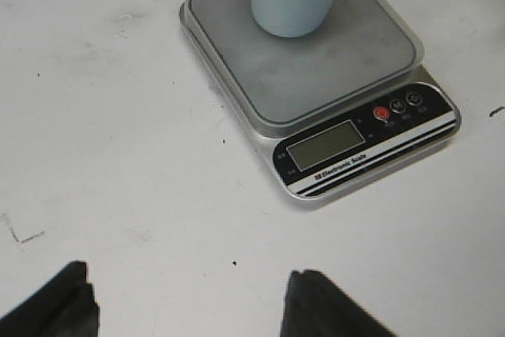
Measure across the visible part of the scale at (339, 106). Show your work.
True size ≈ 14.7 cm
Edge pixels: (237, 115), (398, 18)
Size in pixels = √((398 - 237)² + (115 - 18)²) = 188 px
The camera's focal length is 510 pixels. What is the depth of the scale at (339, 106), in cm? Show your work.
Depth = focal length × true size / size in pixels = 510 × 14.7 / 188 = 39.9 cm
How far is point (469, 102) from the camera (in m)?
0.409
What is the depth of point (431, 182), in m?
0.380
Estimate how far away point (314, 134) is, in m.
0.374
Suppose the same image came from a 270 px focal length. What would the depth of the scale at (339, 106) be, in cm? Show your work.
Depth = focal length × true size / size in pixels = 270 × 14.7 / 188 = 21.1 cm
